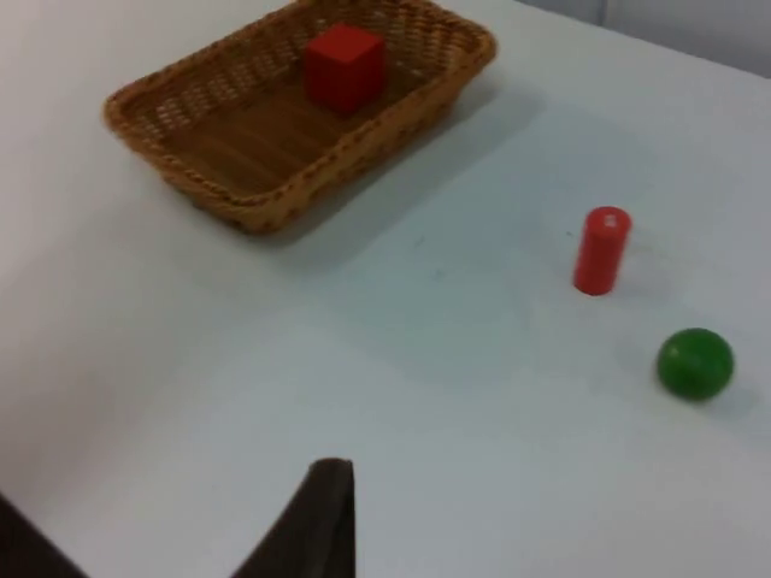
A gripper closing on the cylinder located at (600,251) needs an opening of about 1 inch.
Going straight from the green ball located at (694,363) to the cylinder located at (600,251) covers 4 inches.
